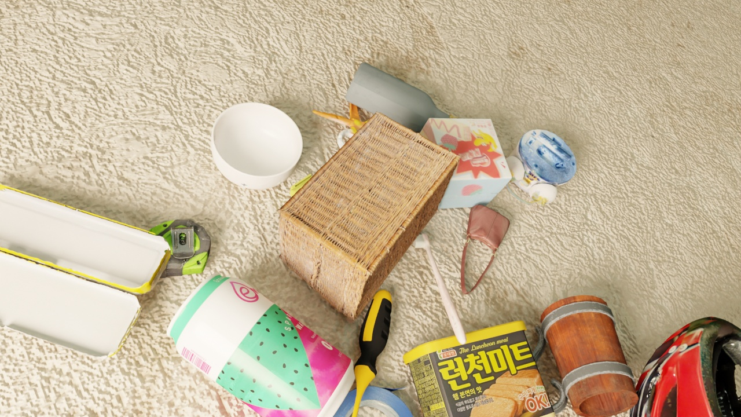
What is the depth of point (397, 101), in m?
0.707
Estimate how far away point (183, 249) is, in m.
0.537
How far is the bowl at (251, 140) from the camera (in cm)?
62.8
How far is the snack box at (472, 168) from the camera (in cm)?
69.1
